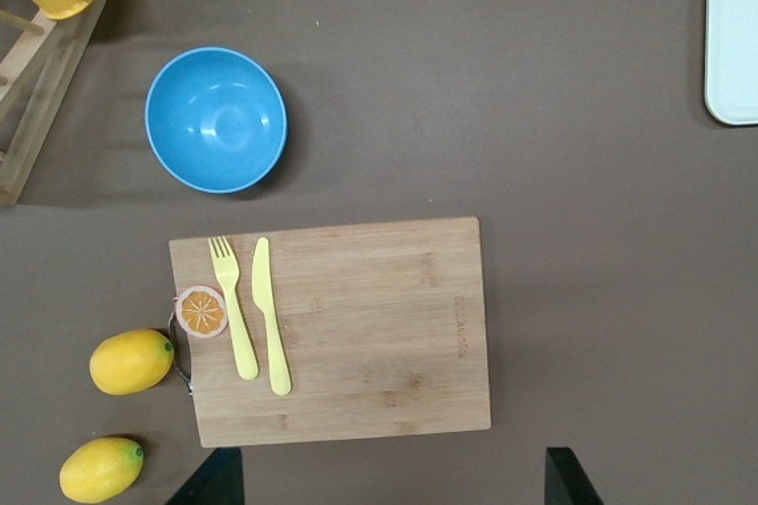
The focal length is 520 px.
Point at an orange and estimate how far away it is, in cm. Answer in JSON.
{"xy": [201, 306], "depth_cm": 54.9}
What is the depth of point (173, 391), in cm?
58.1
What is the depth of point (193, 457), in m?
0.592
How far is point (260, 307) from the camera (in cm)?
54.9
